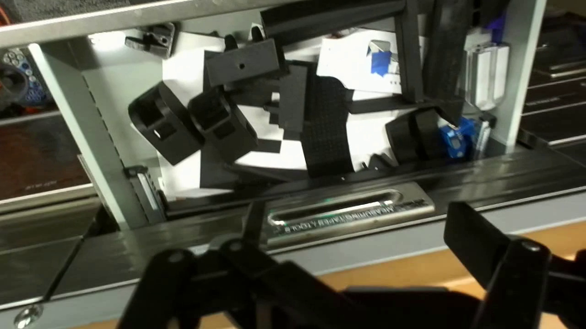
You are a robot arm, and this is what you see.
Poking the chunky block at pixel [176, 140] so it moves away from the image's vertical centre line: left or right side?
Answer: Right
Where should a robot be, right or left of the chunky block at pixel [176, 140], to push it away from the side edge of the picture it's nearest?
Answer: Left
